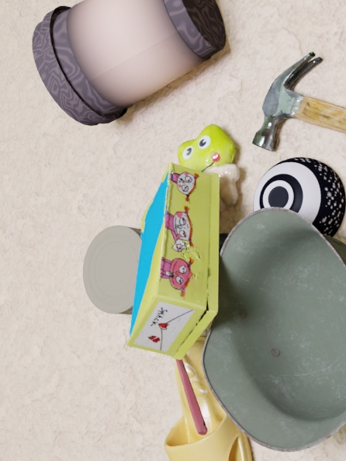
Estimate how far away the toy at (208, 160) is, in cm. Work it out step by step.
Endpoints: (178, 147), (238, 201)
Physical span ≈ 10.9 cm
Span in pixels = sqrt((238 - 178)^2 + (201 - 147)^2) = 81 px
Focal length ≈ 710 px
Depth = focal length * physical span / span in pixels = 710 * 10.9 / 81 = 95.5 cm
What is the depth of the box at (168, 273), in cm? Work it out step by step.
Endpoints: (192, 171), (169, 356)
Physical span ≈ 23.3 cm
Span in pixels = sqrt((192 - 169)^2 + (356 - 171)^2) = 186 px
Depth = focal length * physical span / span in pixels = 710 * 23.3 / 186 = 88.9 cm
